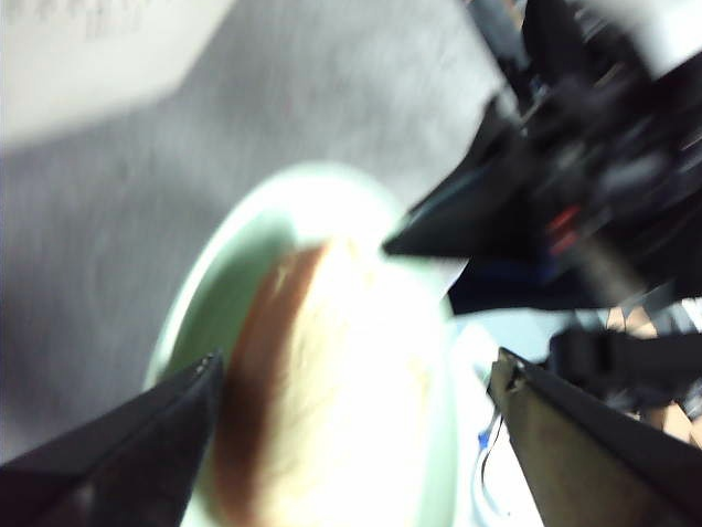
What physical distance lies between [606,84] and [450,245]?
0.324 ft

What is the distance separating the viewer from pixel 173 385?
10.9 centimetres

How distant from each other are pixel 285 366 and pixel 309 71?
17.76 inches

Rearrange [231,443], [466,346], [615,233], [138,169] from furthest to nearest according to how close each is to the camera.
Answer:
[466,346], [138,169], [615,233], [231,443]

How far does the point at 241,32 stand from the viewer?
1.569ft

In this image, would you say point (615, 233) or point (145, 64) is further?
point (145, 64)

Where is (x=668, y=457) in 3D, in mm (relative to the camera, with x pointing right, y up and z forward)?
(49, -30, 77)

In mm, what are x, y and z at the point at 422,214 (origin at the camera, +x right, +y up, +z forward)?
(31, 21, 216)

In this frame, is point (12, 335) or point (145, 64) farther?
point (145, 64)

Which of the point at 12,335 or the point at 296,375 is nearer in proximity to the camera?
the point at 296,375

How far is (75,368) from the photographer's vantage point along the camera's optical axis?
305 millimetres

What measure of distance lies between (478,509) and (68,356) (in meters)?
0.376

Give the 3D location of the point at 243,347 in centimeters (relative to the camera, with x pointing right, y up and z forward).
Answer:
(-3.0, -2.3, 14.0)

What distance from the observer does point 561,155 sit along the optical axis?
21.3 centimetres

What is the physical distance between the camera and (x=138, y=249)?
35.0 cm

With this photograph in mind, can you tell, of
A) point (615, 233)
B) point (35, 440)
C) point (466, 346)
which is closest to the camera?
point (615, 233)

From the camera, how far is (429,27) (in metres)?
0.713

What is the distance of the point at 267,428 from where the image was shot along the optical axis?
129 mm

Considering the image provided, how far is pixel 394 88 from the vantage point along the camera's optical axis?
0.612 m

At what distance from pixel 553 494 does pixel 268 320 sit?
82mm

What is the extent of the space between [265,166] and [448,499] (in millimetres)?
310

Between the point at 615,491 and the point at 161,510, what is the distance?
0.271ft

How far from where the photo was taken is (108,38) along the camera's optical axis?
0.263m
